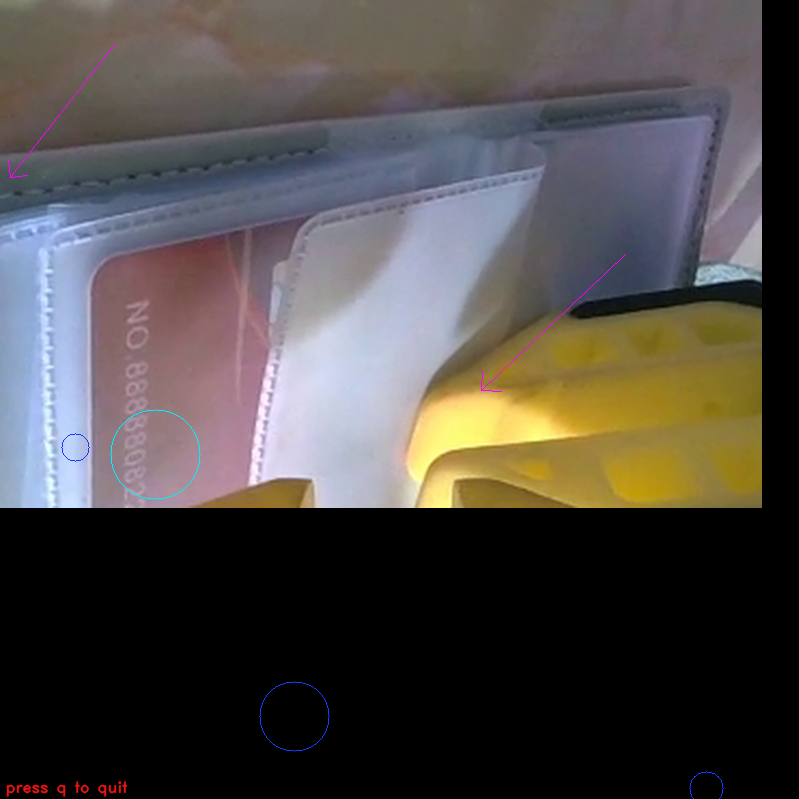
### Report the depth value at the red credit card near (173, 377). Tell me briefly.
The depth is 9.9 cm.

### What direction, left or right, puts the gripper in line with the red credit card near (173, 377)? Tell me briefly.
Left, I think.

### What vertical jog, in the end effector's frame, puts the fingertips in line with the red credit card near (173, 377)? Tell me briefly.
Offset is 0.6 cm up.

